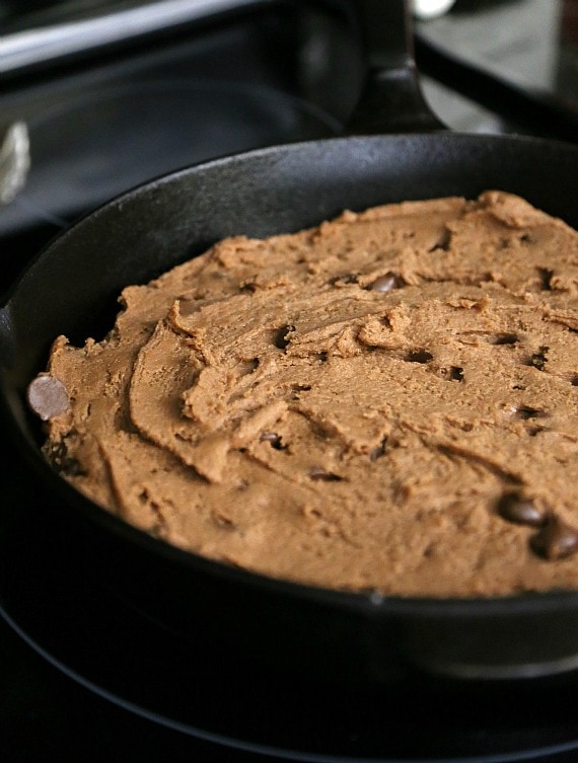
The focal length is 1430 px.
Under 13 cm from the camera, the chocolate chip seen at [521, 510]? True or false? false
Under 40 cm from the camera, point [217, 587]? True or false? true
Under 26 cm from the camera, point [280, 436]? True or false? false
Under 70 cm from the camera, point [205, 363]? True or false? true
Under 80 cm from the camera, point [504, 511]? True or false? true
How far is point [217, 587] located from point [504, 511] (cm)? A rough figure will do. 7 cm
